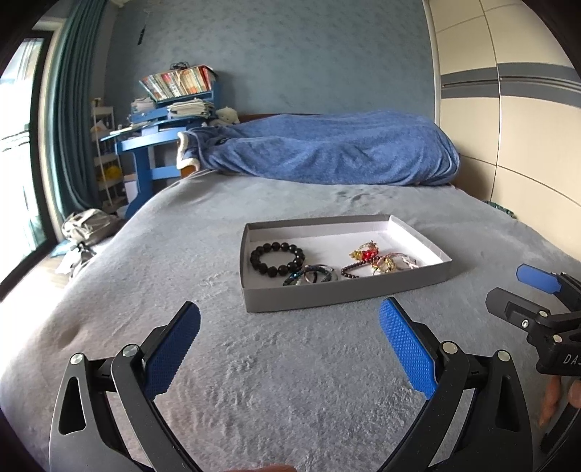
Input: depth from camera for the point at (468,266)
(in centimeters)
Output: Depth: 31.0 cm.
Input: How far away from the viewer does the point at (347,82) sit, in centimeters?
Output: I'd say 144.9 cm.
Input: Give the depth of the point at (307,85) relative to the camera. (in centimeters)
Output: Around 146.4 cm.
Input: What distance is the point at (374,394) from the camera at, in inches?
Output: Looks like 5.8 in.
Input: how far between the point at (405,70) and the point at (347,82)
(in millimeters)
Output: Around 610 mm.
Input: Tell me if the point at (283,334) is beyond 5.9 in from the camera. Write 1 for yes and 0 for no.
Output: 1
